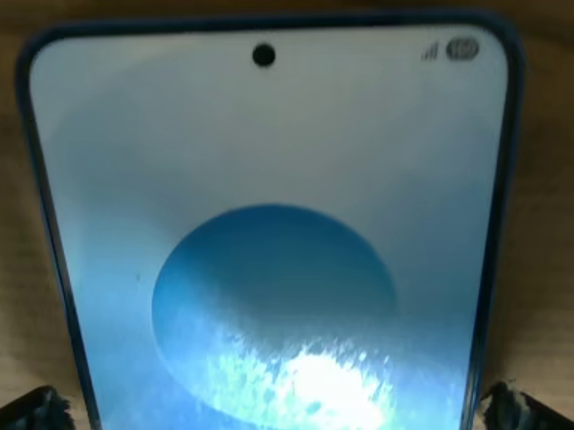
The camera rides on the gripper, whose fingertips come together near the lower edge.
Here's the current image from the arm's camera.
Sighting down the gripper, is the phone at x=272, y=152 within 30 mm of that line? (Y/N) N
